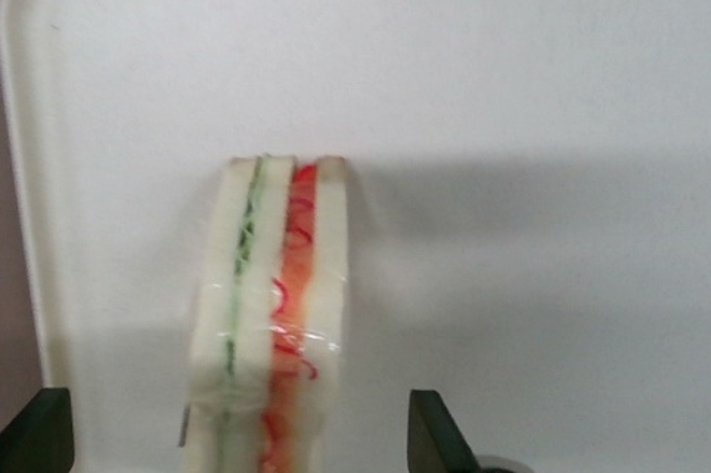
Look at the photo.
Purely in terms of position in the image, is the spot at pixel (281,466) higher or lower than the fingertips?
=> Lower
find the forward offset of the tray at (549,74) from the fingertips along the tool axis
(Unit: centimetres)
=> Roughly 6.9 cm
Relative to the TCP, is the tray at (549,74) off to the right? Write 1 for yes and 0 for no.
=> 1
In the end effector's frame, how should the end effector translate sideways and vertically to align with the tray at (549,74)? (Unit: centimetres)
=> Right by 11.2 cm; up by 9.5 cm
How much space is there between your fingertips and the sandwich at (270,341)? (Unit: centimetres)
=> Roughly 1.8 cm
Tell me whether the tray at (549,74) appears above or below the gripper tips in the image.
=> Above
